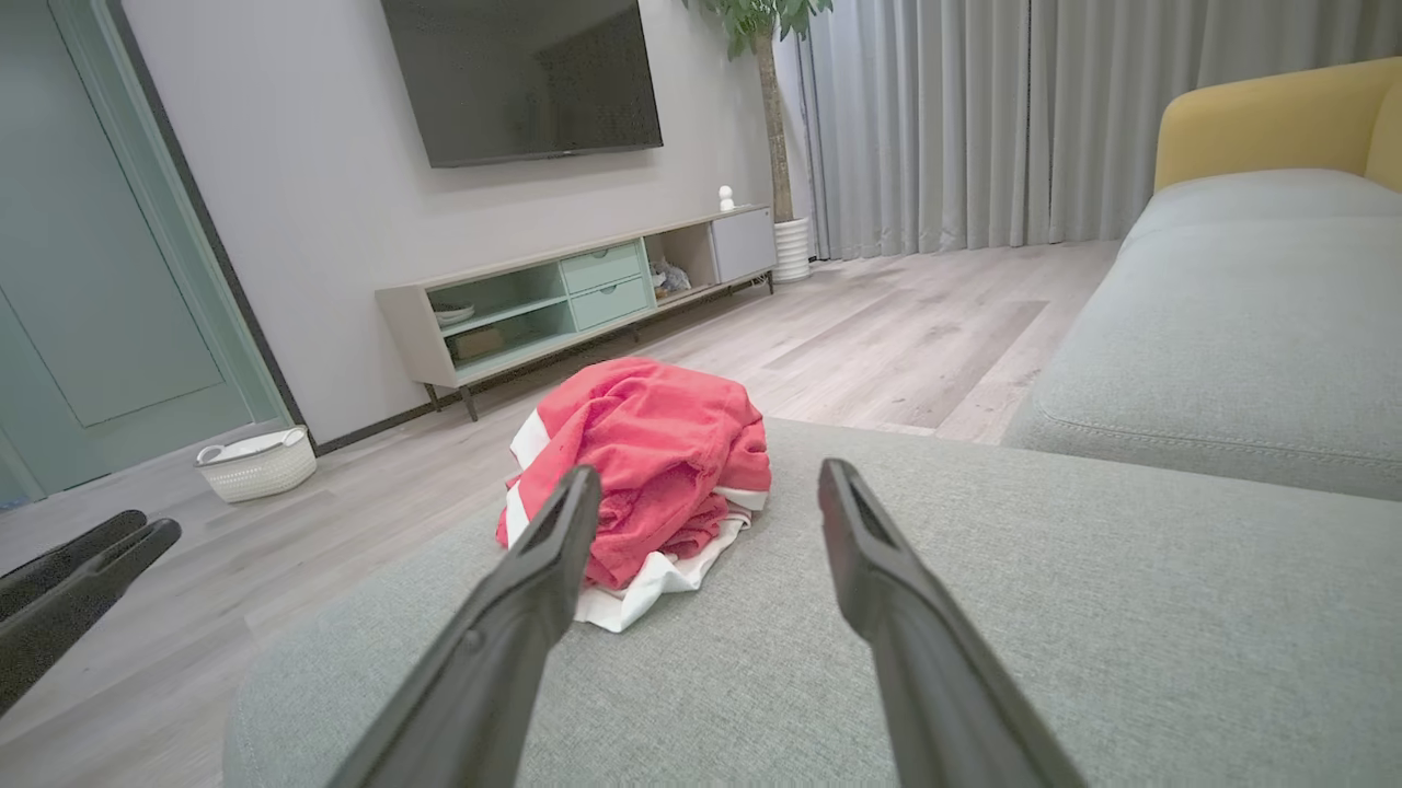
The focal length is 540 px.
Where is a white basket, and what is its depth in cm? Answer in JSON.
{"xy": [252, 461], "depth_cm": 166.0}
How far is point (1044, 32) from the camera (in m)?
2.735
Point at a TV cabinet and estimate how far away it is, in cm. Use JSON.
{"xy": [567, 297], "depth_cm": 219.5}
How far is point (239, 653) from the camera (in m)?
1.013
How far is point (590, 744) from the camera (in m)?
0.242
